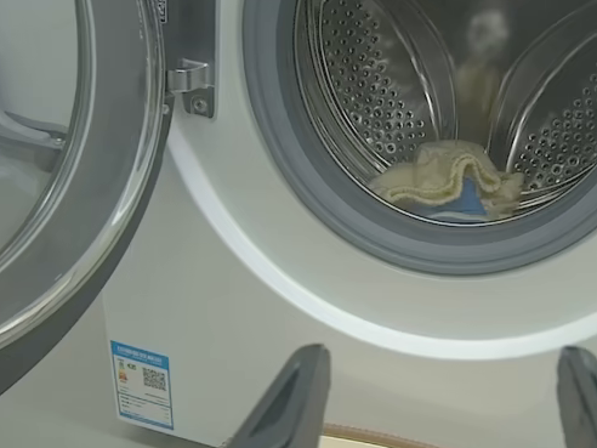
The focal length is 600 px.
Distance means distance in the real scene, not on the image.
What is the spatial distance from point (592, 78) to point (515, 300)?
39.2 cm

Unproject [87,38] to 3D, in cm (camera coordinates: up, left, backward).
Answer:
(10.5, 11.8, -38.5)

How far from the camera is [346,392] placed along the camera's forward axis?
56.8cm

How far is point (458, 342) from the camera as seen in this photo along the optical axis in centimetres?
51.9

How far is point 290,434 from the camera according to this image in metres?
0.09

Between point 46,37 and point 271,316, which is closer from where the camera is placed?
point 46,37

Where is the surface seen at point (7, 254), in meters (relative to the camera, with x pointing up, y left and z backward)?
(-0.020, 0.168, -0.395)

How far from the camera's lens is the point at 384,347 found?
53.4 cm

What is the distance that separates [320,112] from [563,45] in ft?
1.19

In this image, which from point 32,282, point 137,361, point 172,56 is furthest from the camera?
point 137,361

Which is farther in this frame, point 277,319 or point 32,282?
point 277,319

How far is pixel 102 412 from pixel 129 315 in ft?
0.65

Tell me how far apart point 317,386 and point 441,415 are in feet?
1.60

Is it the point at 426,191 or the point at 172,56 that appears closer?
the point at 172,56

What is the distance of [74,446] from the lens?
0.70 meters

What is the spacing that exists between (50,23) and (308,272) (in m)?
0.28

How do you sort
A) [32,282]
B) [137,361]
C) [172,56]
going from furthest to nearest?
1. [137,361]
2. [172,56]
3. [32,282]

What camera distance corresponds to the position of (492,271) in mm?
482

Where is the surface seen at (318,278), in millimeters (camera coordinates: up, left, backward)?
(-51, -18, -550)

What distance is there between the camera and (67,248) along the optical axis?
0.37 meters

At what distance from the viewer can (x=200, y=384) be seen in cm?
63.2

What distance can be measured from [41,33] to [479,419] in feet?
1.47

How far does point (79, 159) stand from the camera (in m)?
0.41
